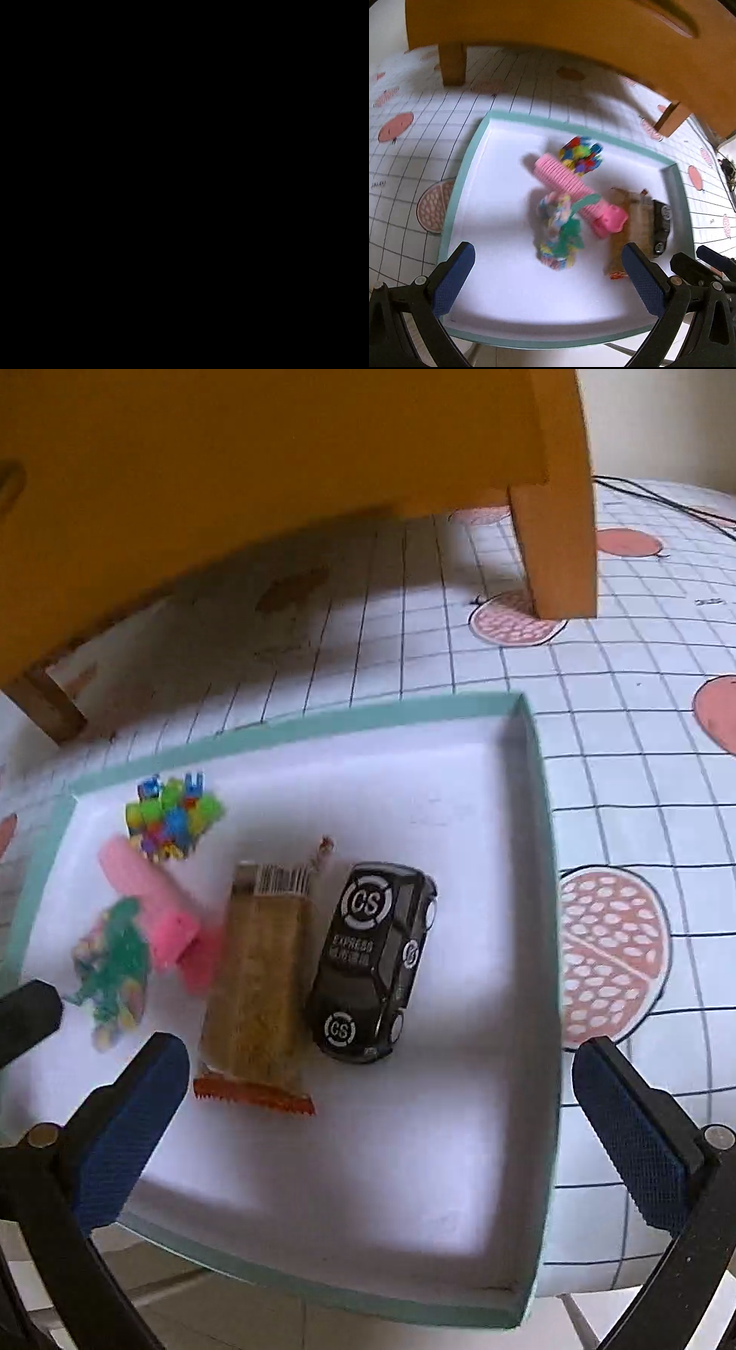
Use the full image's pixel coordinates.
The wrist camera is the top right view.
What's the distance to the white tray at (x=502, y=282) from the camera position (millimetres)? 128 millimetres or so.
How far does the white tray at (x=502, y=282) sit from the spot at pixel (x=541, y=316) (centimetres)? Roughly 4.7 centimetres in a straight line.
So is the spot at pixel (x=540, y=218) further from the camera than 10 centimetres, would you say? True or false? True.
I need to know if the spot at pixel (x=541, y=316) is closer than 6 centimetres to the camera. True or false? False.
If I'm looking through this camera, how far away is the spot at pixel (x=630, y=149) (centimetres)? The camera is 21.6 centimetres from the spot at pixel (x=630, y=149).
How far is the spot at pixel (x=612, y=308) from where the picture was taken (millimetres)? It's about 135 millimetres away.
